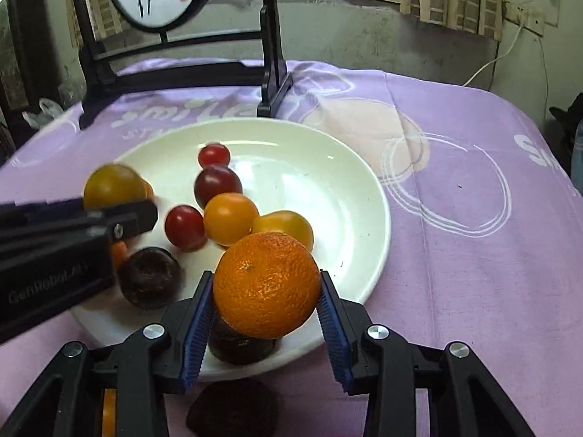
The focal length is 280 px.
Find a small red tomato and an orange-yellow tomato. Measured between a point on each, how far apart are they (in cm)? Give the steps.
Small red tomato: at (185, 222), depth: about 19.4 cm
Orange-yellow tomato: at (230, 214), depth: about 18.5 cm
Gap in the image plane: about 3.5 cm
Depth gap = 19.4 - 18.5 = 0.9 cm
Distance = sqrt(gap in the image plane^2 + depth gap^2) = sqrt(3.5^2 + 0.9^2) = 3.6 cm
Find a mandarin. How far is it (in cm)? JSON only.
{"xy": [266, 290], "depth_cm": 9.5}
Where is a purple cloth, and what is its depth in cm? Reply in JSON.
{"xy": [498, 262], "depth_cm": 16.6}
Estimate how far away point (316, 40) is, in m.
0.852
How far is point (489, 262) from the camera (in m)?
0.168
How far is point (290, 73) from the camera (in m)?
0.422
